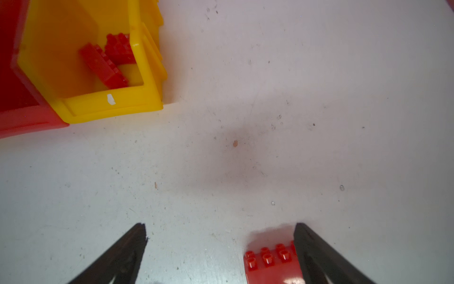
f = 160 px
To slip past the red lego brick at column 98, row 61 without contact, should the gripper travel along the right or left part of the frame?
right
Suppose the planner flips the frame vertically. Which side, right or left, holds the red lego brick at column 98, row 61?
left
